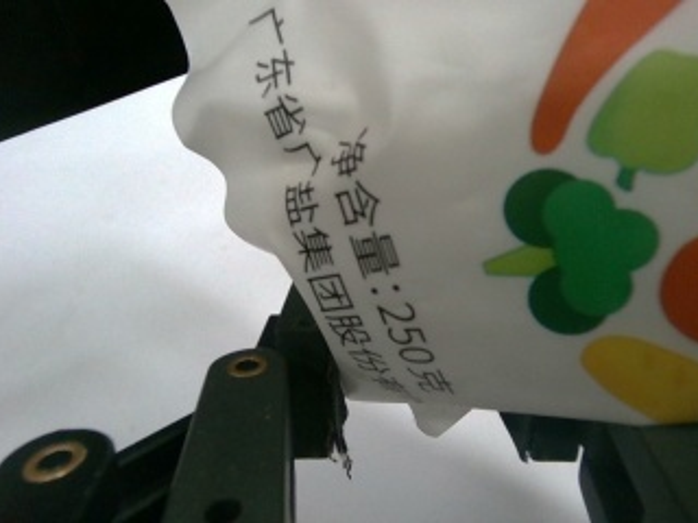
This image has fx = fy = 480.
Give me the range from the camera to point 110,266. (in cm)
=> 23.3
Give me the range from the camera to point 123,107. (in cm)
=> 38.1
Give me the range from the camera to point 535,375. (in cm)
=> 6.3
